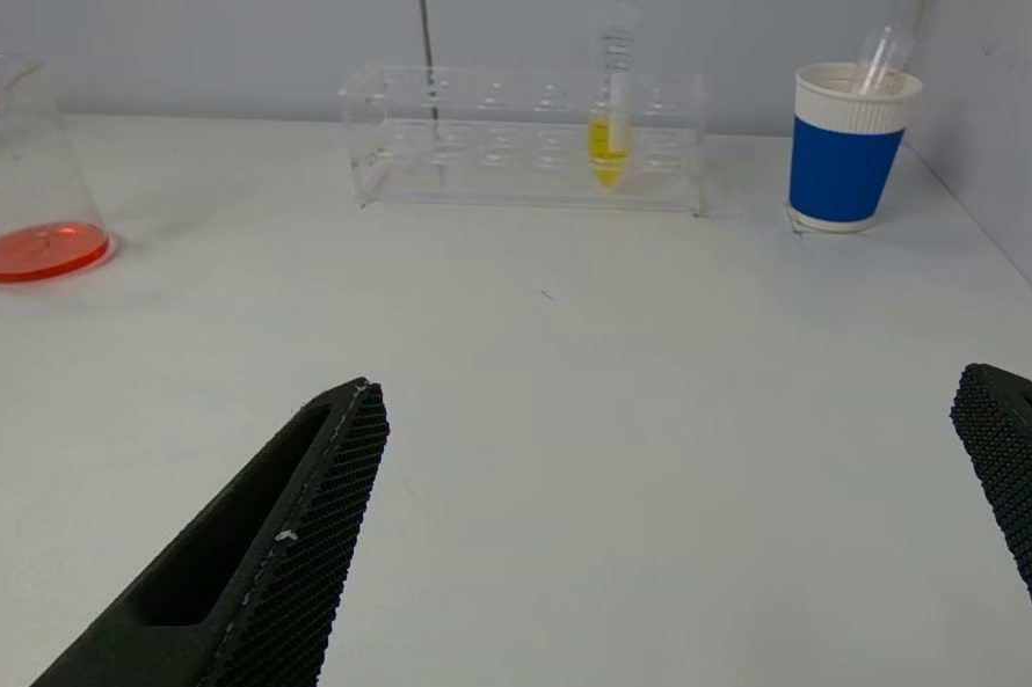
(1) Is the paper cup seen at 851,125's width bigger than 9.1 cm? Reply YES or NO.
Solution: NO.
